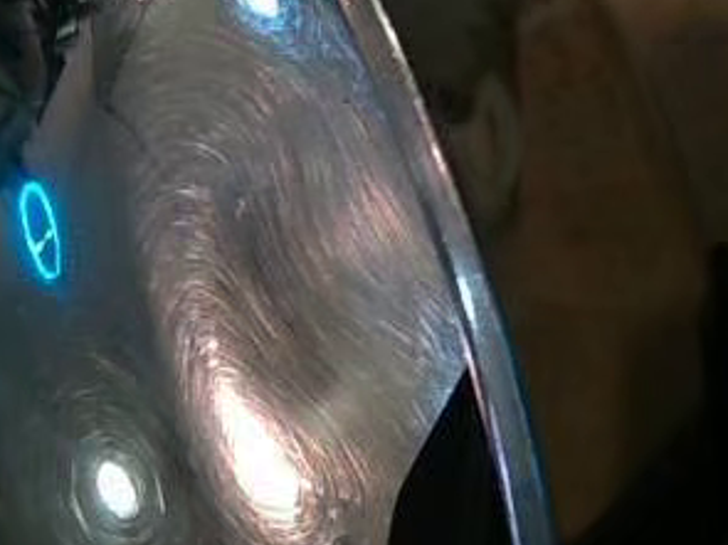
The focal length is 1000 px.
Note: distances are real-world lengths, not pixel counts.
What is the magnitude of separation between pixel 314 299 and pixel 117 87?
0.045m

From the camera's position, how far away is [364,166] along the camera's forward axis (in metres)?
0.132

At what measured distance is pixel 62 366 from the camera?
181 millimetres

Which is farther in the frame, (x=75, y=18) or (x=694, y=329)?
(x=75, y=18)

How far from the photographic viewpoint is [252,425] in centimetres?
15.8

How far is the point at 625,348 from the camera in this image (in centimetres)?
7.0

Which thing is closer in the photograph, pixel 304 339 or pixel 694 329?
pixel 694 329

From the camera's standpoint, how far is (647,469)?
0.071m

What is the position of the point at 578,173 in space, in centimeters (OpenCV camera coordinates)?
(1.5, -0.7, 6.9)

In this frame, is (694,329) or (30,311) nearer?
(694,329)

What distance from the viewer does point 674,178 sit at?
8.2cm

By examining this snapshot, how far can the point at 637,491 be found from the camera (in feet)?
0.229

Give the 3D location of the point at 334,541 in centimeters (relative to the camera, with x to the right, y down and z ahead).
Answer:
(-0.4, 3.9, 15.4)

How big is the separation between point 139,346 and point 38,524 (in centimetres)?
4.1

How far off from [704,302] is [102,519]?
5.07 inches

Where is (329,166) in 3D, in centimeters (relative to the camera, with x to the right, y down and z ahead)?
(-0.4, -1.4, 13.6)

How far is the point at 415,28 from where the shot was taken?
61 mm

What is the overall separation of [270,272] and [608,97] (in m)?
0.082

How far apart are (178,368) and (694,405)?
0.104 metres

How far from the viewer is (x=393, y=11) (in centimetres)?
6.1

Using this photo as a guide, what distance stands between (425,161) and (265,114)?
83 mm
